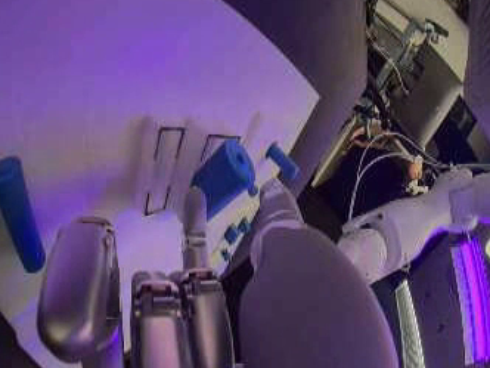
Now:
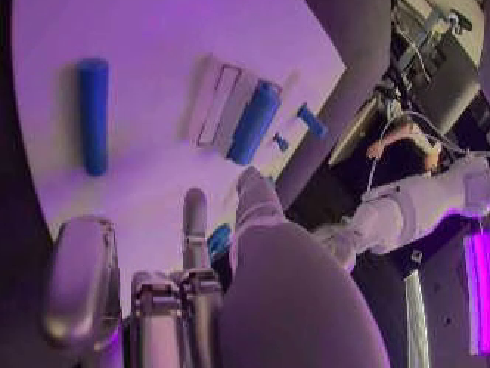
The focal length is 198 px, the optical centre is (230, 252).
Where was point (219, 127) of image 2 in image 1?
[168, 193]
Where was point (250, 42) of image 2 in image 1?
[196, 92]
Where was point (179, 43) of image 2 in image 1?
[104, 115]
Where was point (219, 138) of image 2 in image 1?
[172, 201]
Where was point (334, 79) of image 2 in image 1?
[307, 110]
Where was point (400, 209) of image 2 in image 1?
[383, 237]
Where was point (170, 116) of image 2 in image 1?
[110, 191]
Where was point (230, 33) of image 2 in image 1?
[169, 88]
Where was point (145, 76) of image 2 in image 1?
[71, 159]
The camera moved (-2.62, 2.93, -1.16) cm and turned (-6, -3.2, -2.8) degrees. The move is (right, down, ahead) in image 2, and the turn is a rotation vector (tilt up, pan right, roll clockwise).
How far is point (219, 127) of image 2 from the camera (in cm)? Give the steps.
Same point in image 1: (168, 193)
Lens distortion: too large to triangulate
Estimated depth ≈ 14.6 cm
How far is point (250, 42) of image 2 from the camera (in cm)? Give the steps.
Same point in image 1: (196, 92)
Lens distortion: too large to triangulate
Estimated depth ≈ 11.5 cm
